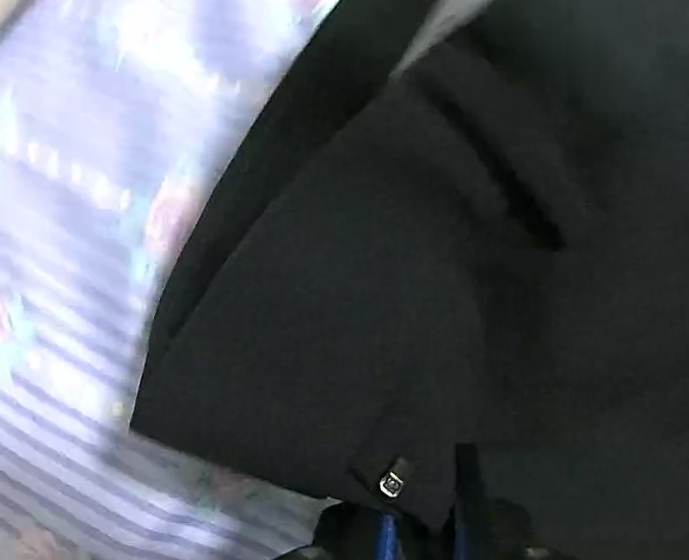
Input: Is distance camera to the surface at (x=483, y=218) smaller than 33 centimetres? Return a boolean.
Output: True
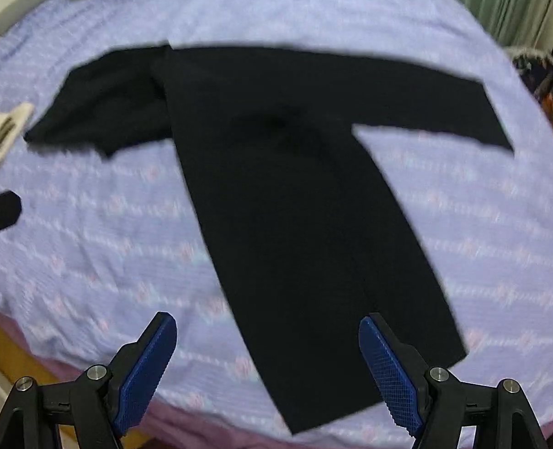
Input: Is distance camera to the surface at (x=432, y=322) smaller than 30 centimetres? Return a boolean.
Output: True
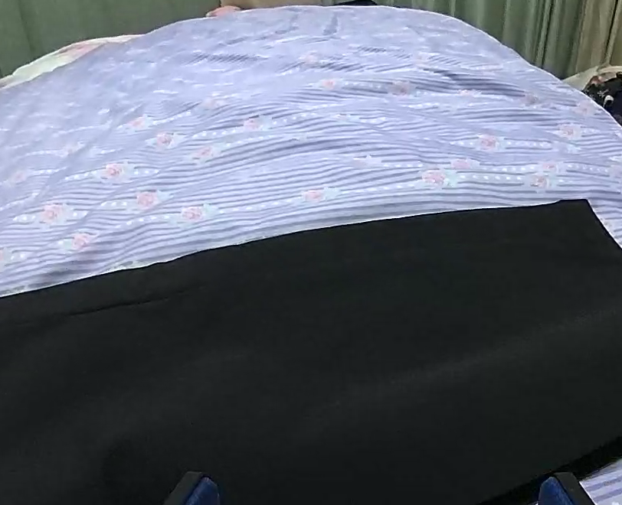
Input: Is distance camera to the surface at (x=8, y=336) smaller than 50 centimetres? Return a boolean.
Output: True
